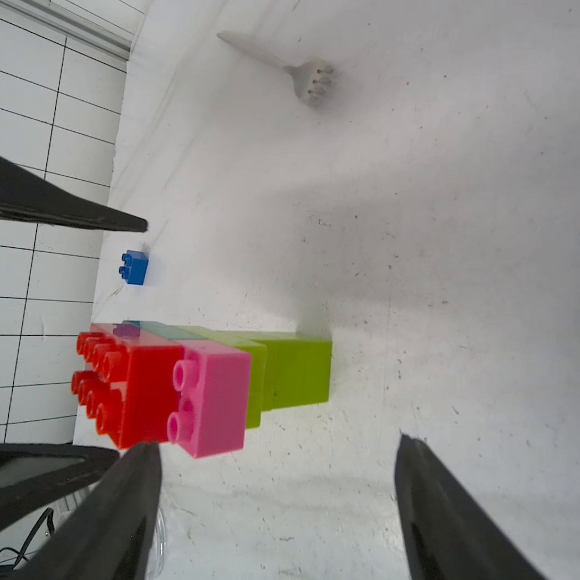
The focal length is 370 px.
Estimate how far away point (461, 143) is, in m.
0.164
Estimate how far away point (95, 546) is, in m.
0.065
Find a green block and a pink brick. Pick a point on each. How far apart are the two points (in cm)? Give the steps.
Green block: at (298, 354), depth ≈ 19.1 cm
Pink brick: at (205, 426), depth ≈ 12.5 cm
Gap in the image plane ≈ 3.5 cm
Depth gap = 19.1 − 12.5 = 6.6 cm
Total distance = √(gap in the image plane² + depth gap²) = √(3.5² + 6.6²) = 7.5 cm
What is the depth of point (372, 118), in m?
0.206
